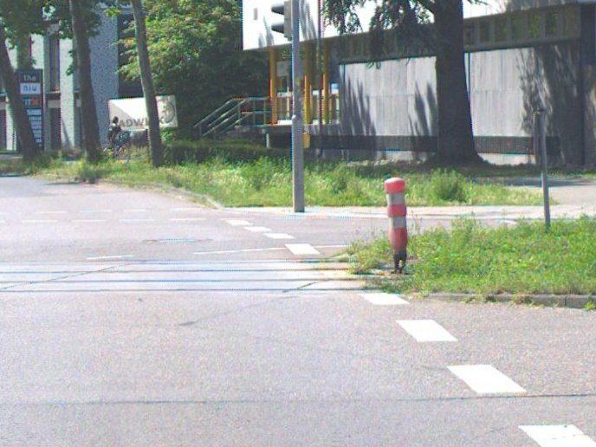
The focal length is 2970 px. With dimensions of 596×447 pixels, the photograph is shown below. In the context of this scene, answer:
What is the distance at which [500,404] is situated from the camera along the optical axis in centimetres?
1468

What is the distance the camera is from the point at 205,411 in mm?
14387

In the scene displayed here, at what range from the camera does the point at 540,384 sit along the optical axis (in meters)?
15.5

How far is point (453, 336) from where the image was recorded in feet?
60.2

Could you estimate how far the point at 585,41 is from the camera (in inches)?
2748

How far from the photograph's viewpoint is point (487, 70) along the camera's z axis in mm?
68929

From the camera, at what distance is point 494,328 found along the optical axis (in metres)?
18.9
